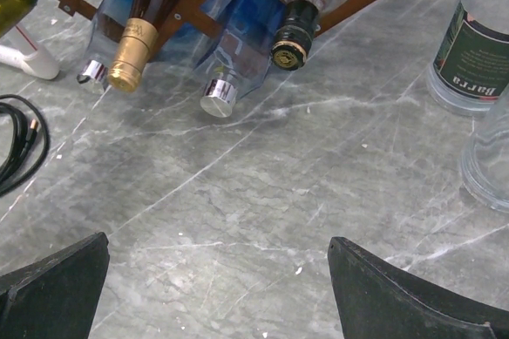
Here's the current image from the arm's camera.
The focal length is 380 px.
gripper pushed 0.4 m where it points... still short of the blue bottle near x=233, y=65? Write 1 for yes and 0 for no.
0

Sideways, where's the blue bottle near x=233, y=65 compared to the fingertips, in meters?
Right by 0.007 m

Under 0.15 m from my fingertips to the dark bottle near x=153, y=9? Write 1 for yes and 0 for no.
0

